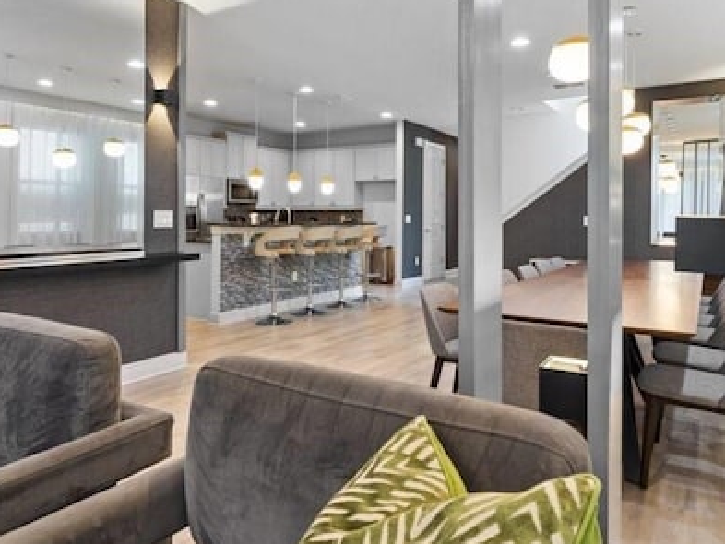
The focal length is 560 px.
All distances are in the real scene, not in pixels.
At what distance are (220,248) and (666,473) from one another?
468 cm

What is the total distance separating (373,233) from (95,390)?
22.2 feet

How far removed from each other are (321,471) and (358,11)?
427 centimetres

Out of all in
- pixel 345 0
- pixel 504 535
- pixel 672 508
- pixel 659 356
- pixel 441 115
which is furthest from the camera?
pixel 441 115

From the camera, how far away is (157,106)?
4078 mm

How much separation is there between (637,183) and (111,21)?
640 centimetres

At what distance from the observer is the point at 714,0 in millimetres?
4237

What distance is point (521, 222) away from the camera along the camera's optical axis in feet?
25.3

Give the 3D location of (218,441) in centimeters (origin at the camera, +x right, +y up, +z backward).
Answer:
(-30, -35, -120)

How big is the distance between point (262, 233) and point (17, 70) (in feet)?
10.1

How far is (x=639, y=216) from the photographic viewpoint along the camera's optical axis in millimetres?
7383

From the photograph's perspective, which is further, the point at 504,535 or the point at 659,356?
the point at 659,356

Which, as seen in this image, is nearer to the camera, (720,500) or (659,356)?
(720,500)

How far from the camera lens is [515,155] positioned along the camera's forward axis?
10289 millimetres

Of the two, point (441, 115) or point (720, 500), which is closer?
point (720, 500)

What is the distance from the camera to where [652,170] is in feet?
23.7

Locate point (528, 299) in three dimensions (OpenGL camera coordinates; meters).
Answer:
(0.90, -0.14, -3.10)

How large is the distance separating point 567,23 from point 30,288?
4610mm

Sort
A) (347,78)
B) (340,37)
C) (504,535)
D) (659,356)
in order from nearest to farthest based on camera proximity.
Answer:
(504,535)
(659,356)
(340,37)
(347,78)

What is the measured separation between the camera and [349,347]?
5.11m

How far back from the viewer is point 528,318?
2.60 m

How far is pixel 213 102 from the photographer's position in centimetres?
801

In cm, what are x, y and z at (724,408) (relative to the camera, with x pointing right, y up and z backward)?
(150, -56, -244)
